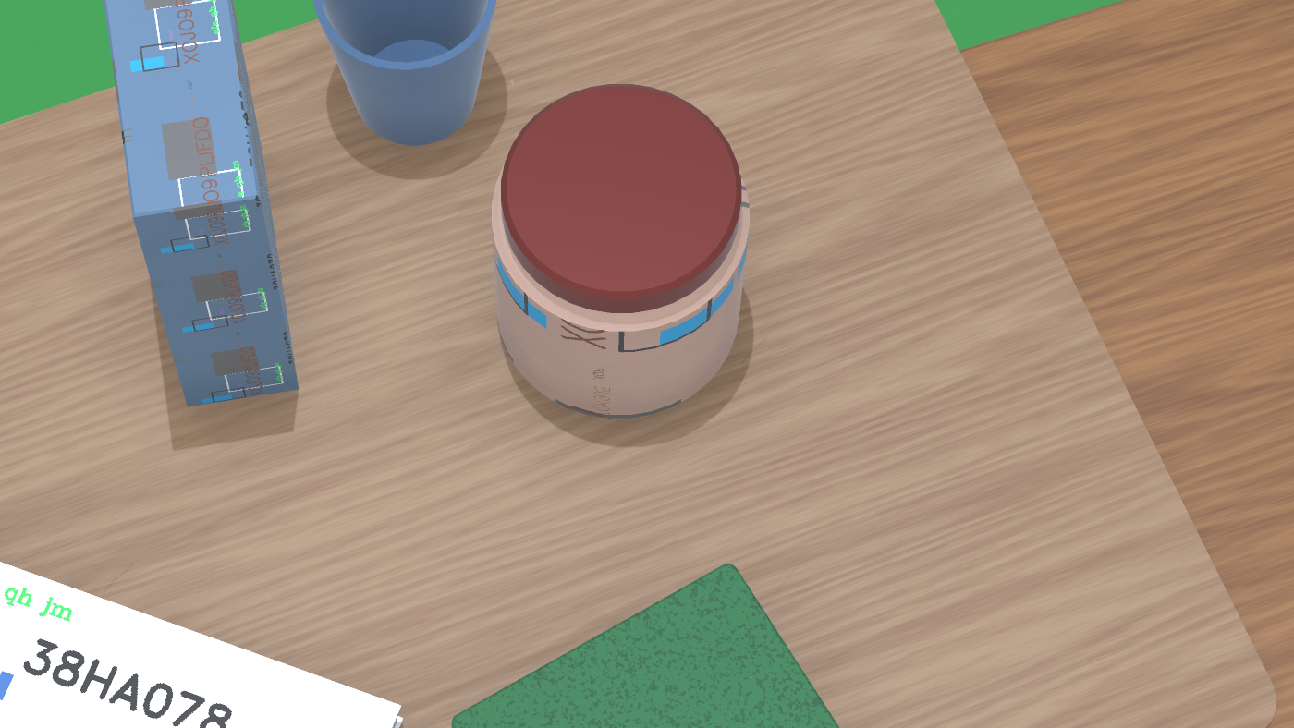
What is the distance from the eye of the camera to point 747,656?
1.080 metres

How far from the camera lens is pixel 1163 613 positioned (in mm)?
1129

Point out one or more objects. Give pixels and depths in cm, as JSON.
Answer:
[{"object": "cup", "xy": [416, 87], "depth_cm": 114.0}]

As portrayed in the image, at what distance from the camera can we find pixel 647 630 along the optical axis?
108.3cm

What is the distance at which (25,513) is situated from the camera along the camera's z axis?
113.5 centimetres

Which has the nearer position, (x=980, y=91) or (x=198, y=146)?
(x=198, y=146)

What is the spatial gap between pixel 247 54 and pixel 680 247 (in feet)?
0.751

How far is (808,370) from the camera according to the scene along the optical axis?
116.3 cm

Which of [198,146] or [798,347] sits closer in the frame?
[198,146]

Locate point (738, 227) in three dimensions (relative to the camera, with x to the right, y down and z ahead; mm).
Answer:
(31, -46, 1090)

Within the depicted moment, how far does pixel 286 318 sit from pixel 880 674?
243 mm

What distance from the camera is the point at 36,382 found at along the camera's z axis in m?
1.155

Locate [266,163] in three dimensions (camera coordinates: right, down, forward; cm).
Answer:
(-14.1, -7.5, 119.2)

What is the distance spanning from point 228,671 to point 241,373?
108 millimetres

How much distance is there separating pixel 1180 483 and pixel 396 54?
13.06 inches

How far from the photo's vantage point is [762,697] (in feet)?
3.526

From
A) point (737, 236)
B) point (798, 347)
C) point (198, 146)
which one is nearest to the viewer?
point (198, 146)

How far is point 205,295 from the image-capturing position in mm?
1071
